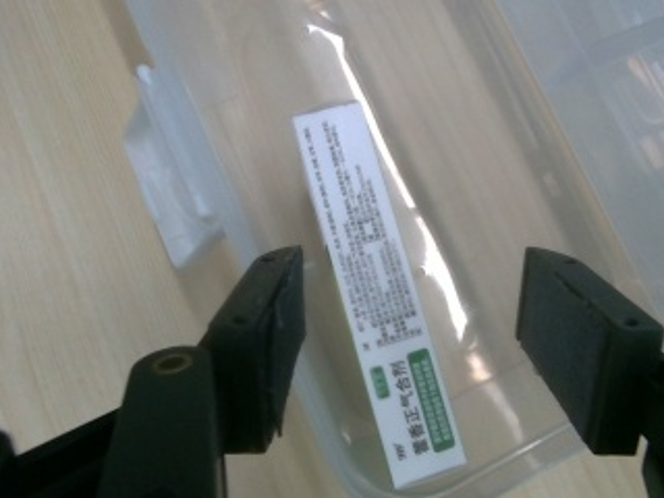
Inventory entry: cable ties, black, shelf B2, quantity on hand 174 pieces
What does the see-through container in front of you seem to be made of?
Clear plastic

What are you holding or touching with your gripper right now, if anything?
The gripper is open and doesn't appear to be holding anything.

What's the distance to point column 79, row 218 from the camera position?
~26.8 cm

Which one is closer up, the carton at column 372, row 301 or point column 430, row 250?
the carton at column 372, row 301

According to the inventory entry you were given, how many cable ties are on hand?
There are 174 pieces on hand.

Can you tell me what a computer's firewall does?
A firewall monitors network traffic and blocks connections that its rules don't allow.

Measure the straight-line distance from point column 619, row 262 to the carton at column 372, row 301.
~18.8 cm

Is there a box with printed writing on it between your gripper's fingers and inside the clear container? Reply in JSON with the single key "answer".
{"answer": "yes"}

